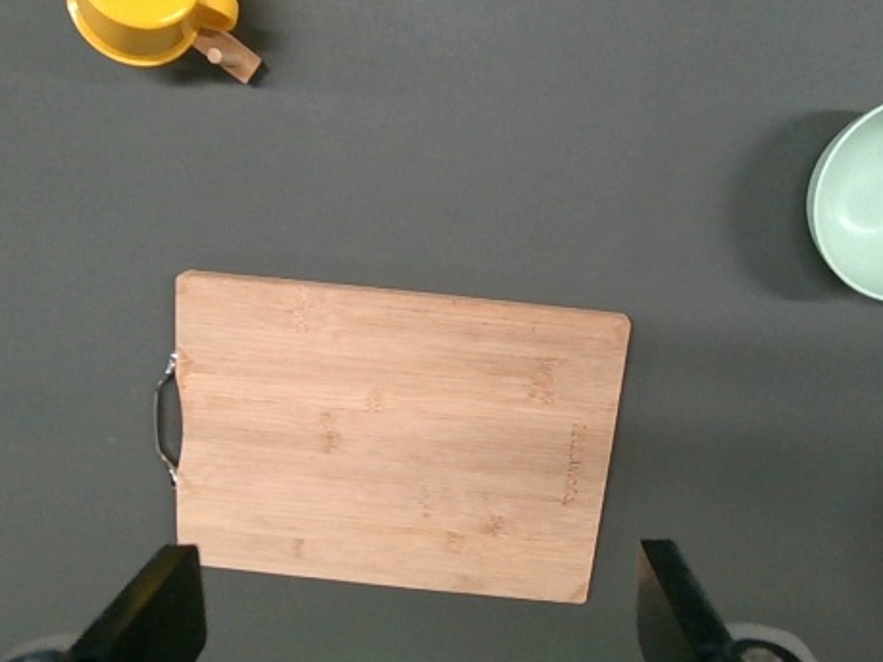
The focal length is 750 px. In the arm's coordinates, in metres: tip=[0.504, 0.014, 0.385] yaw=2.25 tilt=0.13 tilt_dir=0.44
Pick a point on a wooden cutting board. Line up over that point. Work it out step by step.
Wooden cutting board: pixel (379, 435)
Going straight down, the gripper lands at: (472, 277)
Offset right in the image ≈ -0.072 m
Offset up in the image ≈ -0.121 m
Image right, in the arm's axes = (cos(yaw), sin(yaw)) = (cos(2.25), sin(2.25)) = (-0.628, 0.778)
Image up, in the arm's axes = (-sin(yaw), cos(yaw)) = (-0.778, -0.628)
Move = offset right × image right + offset up × image up = -0.072 × (-0.628, 0.778) + (-0.121) × (-0.778, -0.628) = (0.139, 0.020) m
New position = tip + move = (0.504, 0.014) + (0.139, 0.020) = (0.643, 0.034) m
Length of the move = √(0.139² + 0.020²) = 0.140 m
Lined up before the move (within 0.02 m)? 0.140 ≥ 0.02, so no
